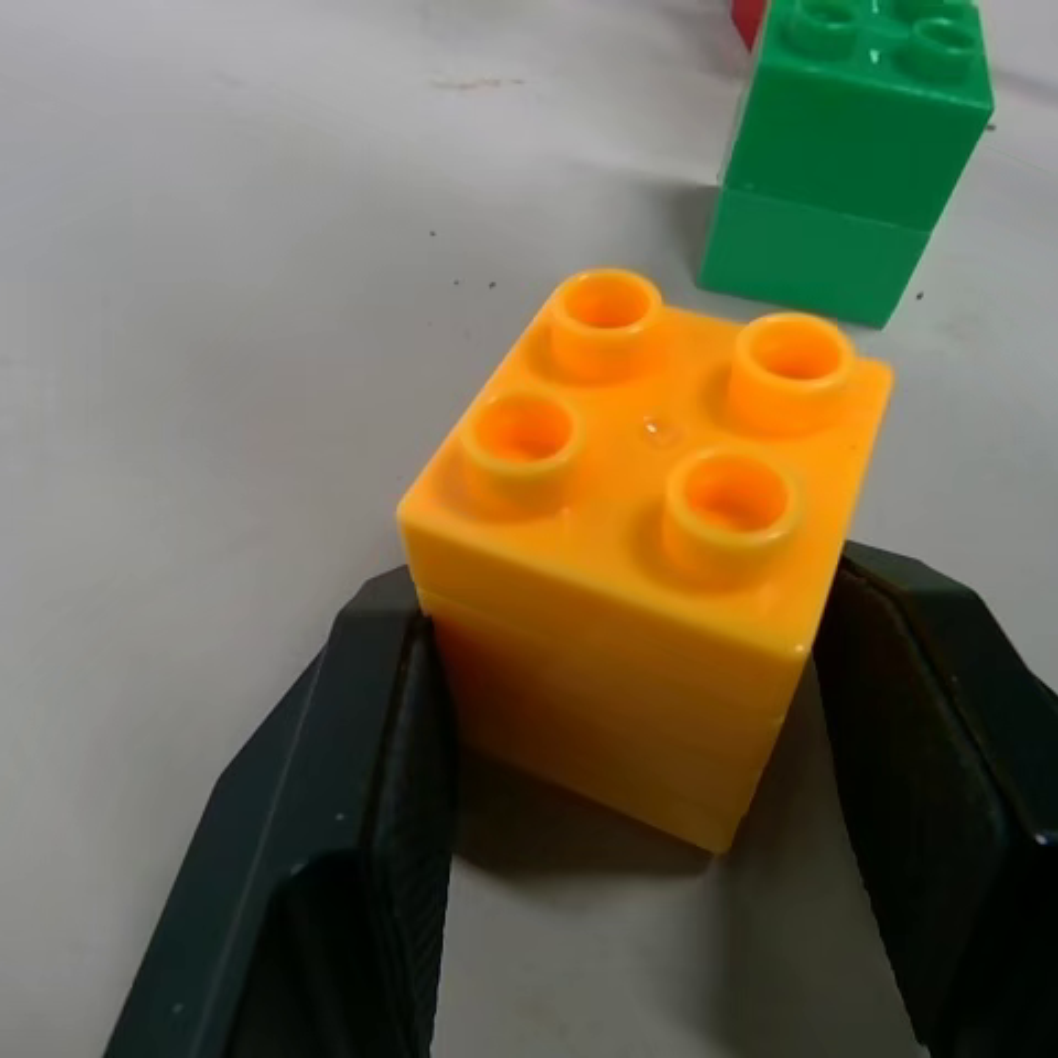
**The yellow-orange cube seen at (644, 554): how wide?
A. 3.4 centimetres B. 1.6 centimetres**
A

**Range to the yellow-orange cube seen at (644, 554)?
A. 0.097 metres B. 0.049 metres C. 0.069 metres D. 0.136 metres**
C

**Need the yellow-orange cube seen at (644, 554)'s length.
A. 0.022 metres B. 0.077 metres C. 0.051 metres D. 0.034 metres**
C

